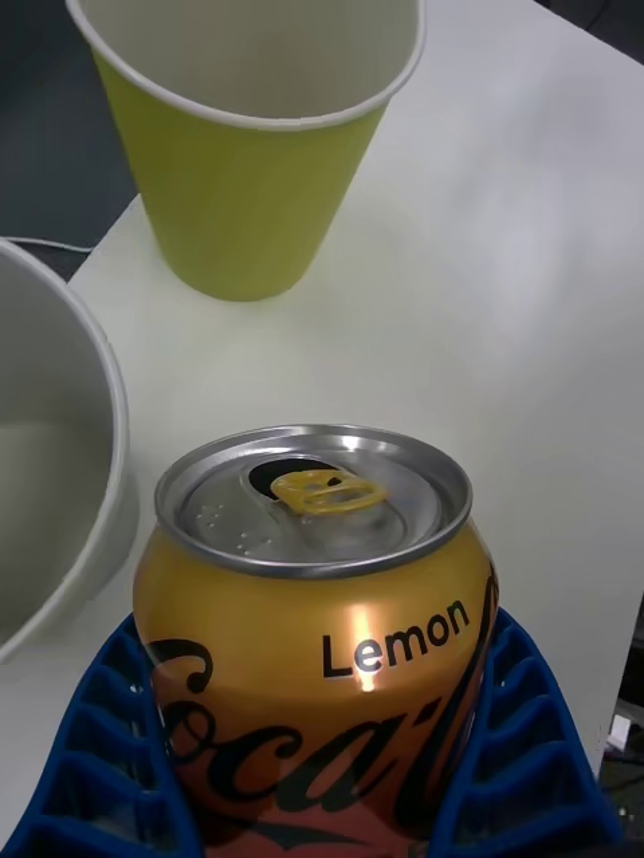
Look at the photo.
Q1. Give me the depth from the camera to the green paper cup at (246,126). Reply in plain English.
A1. That's 272 mm.

